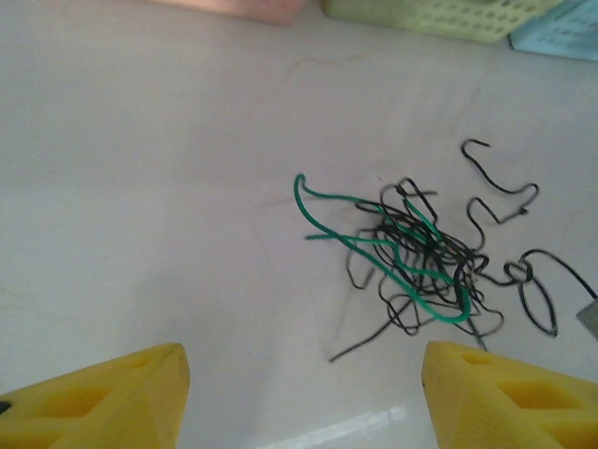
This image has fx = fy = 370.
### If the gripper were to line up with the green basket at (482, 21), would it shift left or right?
right

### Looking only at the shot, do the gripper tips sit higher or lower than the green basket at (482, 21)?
Lower.

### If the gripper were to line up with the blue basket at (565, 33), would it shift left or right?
right

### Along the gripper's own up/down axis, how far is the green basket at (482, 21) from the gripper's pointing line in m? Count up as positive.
0.095

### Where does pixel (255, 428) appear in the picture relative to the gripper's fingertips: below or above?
Below.

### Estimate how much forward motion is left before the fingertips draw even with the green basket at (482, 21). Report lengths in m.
0.307

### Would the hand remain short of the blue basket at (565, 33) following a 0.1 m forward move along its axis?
Yes.

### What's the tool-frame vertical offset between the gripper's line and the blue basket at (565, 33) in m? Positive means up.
0.086

